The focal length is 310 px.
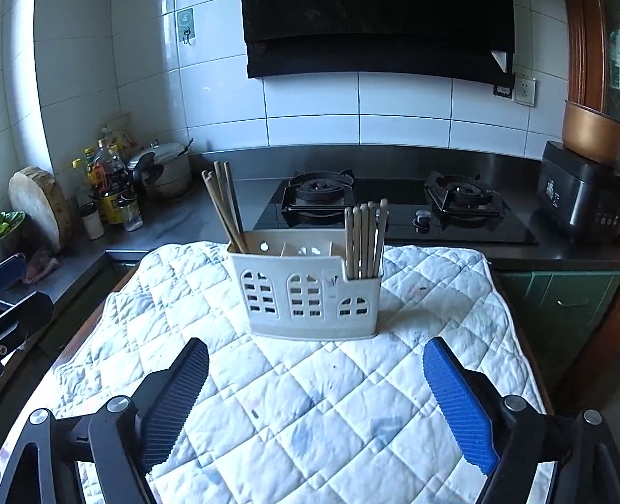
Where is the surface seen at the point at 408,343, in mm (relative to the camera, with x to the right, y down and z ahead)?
(140, 129, 412)

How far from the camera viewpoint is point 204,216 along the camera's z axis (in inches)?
35.03

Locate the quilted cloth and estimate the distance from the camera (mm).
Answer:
[315,420], 323 mm

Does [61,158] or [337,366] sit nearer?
[337,366]

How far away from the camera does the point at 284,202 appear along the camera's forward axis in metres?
0.852

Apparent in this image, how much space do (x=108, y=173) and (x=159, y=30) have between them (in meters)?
0.620

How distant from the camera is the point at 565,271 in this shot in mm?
599

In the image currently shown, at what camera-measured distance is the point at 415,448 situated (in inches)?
10.86

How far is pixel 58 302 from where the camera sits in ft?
1.882

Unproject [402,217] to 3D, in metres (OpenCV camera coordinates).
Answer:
(0.245, -0.092, 0.797)

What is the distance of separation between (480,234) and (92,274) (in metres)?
1.040

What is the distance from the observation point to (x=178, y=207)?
957mm

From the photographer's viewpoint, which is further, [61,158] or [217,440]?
[61,158]

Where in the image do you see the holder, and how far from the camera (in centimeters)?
(307, 291), 38.7 centimeters

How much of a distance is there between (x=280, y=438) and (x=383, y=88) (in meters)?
1.031

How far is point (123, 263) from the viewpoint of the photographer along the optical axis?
0.771 metres

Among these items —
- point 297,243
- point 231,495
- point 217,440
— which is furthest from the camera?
point 297,243

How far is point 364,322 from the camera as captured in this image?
416 mm

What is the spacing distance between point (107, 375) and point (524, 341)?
649mm
